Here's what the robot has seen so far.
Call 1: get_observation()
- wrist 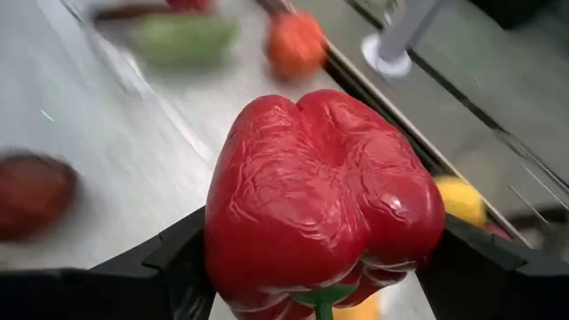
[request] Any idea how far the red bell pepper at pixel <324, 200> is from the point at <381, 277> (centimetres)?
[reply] 3.5 centimeters
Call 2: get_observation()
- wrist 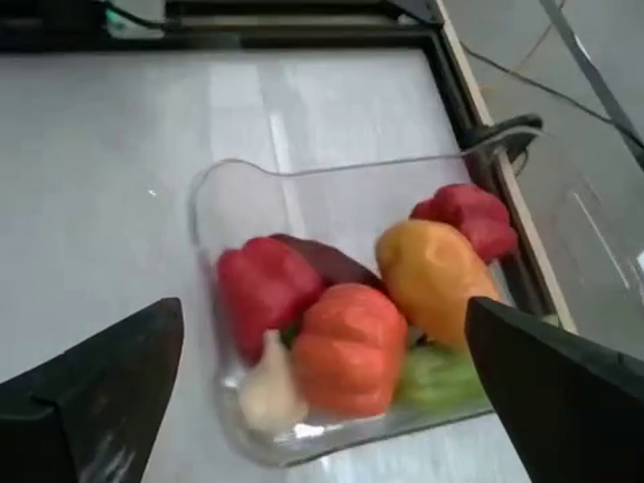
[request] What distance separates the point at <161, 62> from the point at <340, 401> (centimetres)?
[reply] 36.9 centimeters
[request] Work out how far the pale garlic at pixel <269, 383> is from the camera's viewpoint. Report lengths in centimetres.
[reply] 24.9 centimeters
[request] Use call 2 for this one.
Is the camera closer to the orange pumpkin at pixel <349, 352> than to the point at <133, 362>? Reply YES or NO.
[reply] NO
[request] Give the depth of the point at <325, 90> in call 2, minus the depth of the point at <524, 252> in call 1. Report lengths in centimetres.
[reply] 37.8 centimeters
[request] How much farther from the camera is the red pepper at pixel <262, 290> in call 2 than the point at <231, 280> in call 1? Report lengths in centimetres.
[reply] 19.0 centimeters
